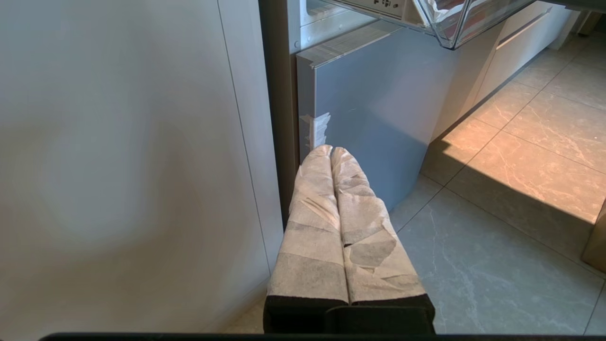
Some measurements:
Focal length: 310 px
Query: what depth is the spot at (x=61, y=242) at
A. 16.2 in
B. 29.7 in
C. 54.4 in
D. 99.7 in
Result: A.
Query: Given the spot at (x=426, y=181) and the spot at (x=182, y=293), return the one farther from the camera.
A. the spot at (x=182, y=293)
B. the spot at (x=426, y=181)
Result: B.
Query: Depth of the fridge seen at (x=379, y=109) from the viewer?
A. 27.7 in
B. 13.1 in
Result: A.
